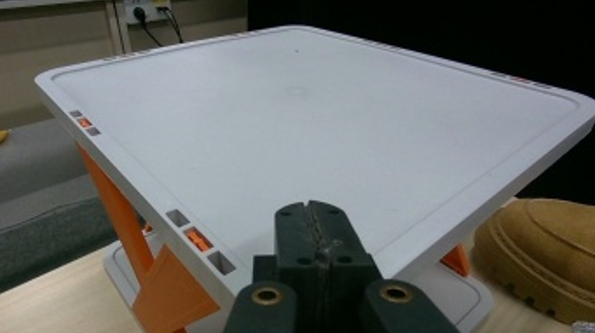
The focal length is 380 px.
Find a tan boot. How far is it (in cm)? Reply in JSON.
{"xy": [560, 250], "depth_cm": 28.7}
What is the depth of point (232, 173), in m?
0.151
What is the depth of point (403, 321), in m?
0.062
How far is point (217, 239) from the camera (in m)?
0.117
